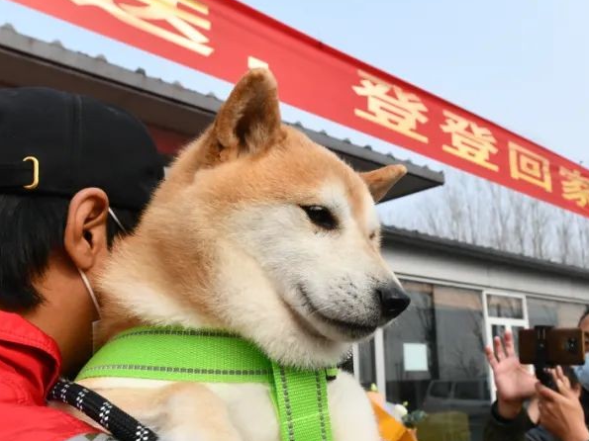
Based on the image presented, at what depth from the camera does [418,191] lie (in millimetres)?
7407

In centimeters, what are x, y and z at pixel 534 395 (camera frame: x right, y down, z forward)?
(133, 97, 297)

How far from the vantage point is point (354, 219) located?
1.99m

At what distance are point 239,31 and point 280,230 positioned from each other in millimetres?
4571

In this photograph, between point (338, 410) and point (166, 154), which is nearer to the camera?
point (338, 410)

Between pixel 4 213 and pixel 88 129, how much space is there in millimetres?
285

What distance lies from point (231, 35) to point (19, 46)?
1.89 m

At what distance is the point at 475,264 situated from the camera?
1075cm

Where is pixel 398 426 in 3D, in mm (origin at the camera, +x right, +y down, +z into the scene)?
(684, 1356, 3614)

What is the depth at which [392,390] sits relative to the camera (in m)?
9.01

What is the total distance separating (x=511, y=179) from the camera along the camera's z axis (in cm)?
820

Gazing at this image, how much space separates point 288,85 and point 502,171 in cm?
371

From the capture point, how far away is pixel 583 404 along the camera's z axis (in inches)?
133

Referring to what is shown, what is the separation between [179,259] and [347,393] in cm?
60

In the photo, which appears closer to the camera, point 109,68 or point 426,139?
point 109,68

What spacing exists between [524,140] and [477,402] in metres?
5.06

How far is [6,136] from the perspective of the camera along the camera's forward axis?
1.40 metres

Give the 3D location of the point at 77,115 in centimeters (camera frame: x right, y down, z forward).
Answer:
(-52, -26, 151)

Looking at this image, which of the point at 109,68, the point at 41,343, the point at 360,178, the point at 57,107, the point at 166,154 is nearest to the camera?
the point at 41,343

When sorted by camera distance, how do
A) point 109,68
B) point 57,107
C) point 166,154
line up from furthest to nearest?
1. point 166,154
2. point 109,68
3. point 57,107

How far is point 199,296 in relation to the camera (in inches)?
62.1

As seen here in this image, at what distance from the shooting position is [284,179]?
1.88 metres

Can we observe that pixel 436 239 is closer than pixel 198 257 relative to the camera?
No
